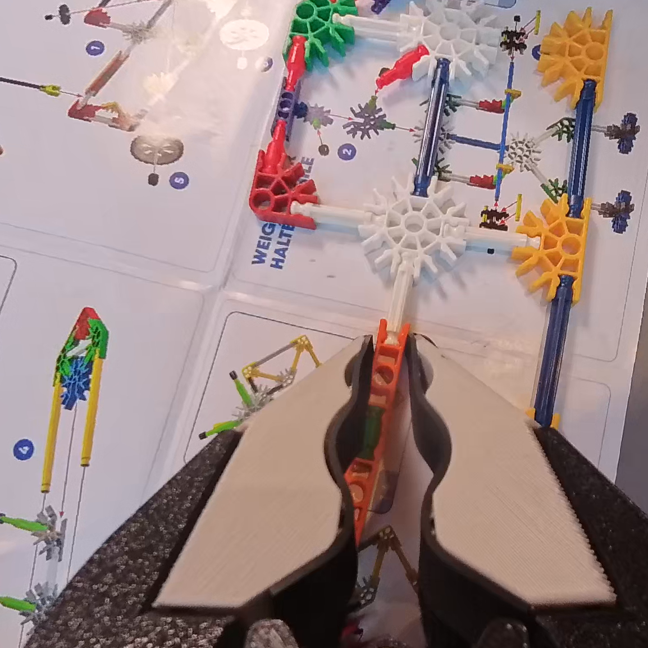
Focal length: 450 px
the camera and the spot at (69, 265) less than 38 cm apart?
[A] Yes [B] No
-> A
Work out how far the spot at (415, 353) is from the camera's viewpoint.
[A] 12.5 cm [B] 26.3 cm
-> A
What's the 3D distance the spot at (291, 123) to the spot at (69, 265)?
[A] 18.1 cm [B] 67.1 cm [C] 9.4 cm [D] 34.9 cm
-> C
camera to the spot at (576, 482) distance pls
[A] 4.0 cm [B] 2.2 cm [C] 7.3 cm
-> C
Looking at this photo, what's the depth of the spot at (291, 123)?
[A] 18.4 cm [B] 28.7 cm
-> A
depth of the spot at (427, 24)
[A] 39.3 cm [B] 18.2 cm
-> B
